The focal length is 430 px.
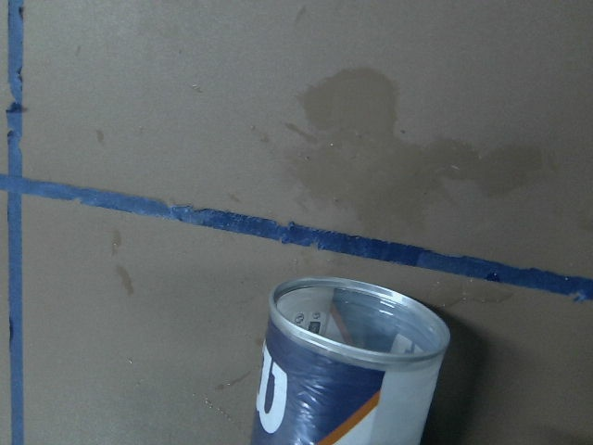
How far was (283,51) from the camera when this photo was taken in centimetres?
21.0

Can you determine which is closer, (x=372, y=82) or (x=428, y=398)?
(x=428, y=398)

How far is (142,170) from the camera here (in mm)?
238

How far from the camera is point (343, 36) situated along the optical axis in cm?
20.2

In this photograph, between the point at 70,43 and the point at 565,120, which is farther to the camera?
the point at 70,43

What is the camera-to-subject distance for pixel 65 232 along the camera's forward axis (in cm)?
25.6

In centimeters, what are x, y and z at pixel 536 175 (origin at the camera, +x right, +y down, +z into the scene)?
(10.7, -2.2, 19.3)

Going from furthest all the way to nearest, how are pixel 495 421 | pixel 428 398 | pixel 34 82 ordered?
1. pixel 34 82
2. pixel 495 421
3. pixel 428 398

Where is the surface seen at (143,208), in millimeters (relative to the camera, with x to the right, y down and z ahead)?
(-86, -9, 241)

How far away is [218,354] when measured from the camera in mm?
246

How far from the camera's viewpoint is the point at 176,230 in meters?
0.24

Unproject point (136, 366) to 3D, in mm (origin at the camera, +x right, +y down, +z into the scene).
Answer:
(-97, 85, 260)

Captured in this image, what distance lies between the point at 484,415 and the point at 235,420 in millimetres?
135

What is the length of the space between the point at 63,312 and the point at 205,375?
98 mm

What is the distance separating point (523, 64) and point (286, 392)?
0.17m

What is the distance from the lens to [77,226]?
0.25 m

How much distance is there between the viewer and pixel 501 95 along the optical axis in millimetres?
191

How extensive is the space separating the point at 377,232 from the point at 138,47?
15.7 cm

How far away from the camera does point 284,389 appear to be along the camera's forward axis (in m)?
0.17

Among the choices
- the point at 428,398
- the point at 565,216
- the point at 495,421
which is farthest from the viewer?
the point at 495,421

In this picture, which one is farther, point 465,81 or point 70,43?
point 70,43

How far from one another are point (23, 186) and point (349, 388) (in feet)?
0.74

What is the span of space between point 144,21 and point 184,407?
0.713 feet
